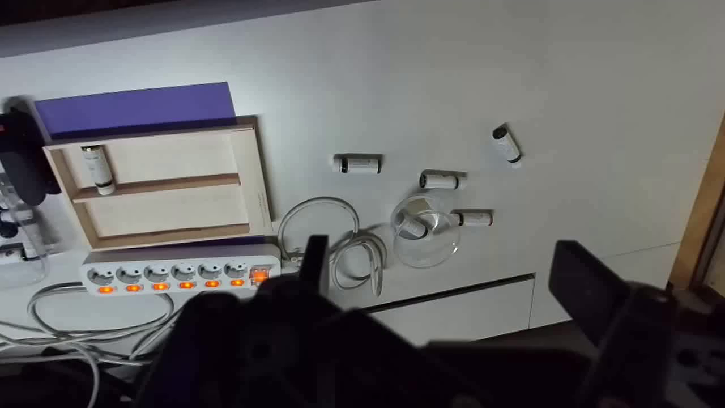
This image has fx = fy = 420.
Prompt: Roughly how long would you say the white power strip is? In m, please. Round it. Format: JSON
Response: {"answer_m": 0.31}

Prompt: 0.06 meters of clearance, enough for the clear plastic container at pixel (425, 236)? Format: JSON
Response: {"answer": false}

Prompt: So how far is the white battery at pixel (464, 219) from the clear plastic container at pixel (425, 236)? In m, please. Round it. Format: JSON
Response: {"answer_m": 0.08}

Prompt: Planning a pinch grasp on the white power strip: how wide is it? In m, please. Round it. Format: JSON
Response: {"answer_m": 0.08}

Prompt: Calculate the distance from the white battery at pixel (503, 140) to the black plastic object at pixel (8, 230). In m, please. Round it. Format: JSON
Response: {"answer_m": 0.78}

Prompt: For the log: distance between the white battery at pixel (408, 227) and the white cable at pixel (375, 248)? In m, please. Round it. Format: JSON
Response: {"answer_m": 0.07}

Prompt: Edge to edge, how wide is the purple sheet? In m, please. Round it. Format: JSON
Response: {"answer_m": 0.06}

